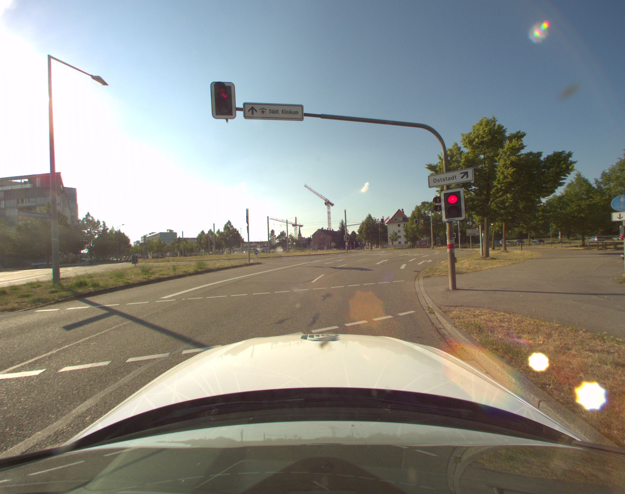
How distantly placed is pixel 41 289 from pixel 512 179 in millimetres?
22762

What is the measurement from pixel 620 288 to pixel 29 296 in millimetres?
17469

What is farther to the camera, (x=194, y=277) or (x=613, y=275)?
(x=194, y=277)

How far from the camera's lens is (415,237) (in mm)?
74173

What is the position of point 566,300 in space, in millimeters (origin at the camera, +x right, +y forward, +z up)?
(5738, 5382, -1244)

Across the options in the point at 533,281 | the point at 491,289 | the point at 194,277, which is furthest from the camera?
the point at 194,277

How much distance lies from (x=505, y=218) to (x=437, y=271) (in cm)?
1636

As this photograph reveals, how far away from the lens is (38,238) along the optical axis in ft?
148

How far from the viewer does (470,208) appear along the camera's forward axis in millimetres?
15968

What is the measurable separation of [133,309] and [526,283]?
11.7 meters

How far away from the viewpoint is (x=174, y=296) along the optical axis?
24.8 feet

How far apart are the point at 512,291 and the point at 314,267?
11.9 metres

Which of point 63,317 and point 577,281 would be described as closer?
point 63,317

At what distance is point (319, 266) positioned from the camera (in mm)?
17444

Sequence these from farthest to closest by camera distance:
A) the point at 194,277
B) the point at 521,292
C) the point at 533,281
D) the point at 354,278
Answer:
1. the point at 194,277
2. the point at 354,278
3. the point at 533,281
4. the point at 521,292

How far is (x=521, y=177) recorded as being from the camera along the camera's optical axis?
13.7 metres

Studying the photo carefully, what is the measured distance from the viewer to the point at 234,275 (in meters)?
13.3

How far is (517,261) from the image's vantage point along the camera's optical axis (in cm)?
1467

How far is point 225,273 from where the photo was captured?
14.1 metres

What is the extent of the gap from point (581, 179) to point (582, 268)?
1145 inches

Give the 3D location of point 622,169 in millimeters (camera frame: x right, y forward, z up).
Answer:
(24040, 18364, 5886)

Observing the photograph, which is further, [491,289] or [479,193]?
[479,193]

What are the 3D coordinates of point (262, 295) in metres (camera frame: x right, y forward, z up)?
(-1.73, 7.48, -1.57)
